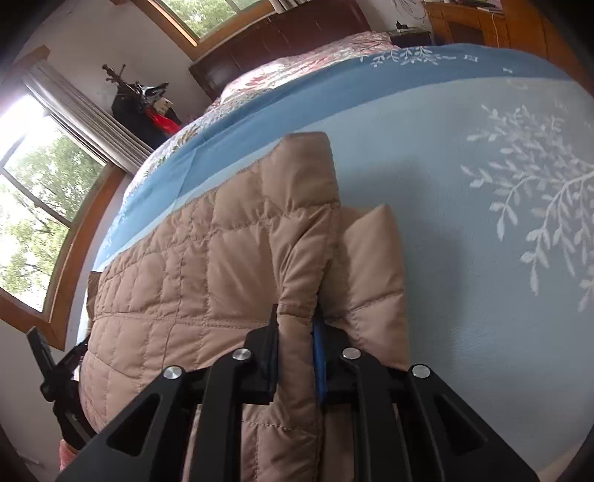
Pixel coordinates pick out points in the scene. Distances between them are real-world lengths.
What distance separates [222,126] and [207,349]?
1.247ft

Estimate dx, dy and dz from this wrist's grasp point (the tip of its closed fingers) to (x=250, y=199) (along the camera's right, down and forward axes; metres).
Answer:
(-0.031, -0.069, 0.008)

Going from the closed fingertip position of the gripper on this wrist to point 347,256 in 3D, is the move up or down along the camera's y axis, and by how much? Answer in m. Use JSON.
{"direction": "up", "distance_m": 0.034}

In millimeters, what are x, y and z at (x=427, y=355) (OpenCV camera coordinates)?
(59, 48, 84)

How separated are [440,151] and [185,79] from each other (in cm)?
275.8

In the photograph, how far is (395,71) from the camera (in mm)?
198

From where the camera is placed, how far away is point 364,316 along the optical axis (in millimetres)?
89

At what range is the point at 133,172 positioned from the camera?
1.423 metres

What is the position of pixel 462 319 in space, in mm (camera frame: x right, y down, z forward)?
(77, 32, 82)

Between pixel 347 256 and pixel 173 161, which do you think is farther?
pixel 173 161

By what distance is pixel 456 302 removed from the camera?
87 mm

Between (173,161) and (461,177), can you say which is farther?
(173,161)

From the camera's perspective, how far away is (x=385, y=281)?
0.290 feet

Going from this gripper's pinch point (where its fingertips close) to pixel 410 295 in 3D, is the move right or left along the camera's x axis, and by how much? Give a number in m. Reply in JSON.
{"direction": "right", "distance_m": 0.054}

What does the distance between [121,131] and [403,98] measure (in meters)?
2.091

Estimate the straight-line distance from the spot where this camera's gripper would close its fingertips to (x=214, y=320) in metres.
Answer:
0.054

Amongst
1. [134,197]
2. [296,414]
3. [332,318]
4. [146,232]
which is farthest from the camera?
[134,197]

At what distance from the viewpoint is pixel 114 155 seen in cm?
124.7

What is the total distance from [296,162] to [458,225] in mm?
96

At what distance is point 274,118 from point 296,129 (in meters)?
0.069

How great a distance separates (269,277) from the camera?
4.83 inches

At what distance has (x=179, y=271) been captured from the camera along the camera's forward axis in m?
0.153

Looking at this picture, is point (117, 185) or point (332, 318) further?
point (117, 185)

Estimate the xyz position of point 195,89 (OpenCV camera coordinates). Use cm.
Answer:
(-114.5, -179.2, 183.9)

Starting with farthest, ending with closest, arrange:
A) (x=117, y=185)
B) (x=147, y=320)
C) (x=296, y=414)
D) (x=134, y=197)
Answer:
1. (x=117, y=185)
2. (x=134, y=197)
3. (x=147, y=320)
4. (x=296, y=414)

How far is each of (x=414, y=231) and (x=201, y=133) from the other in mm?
451

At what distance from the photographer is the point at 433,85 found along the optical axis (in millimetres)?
156
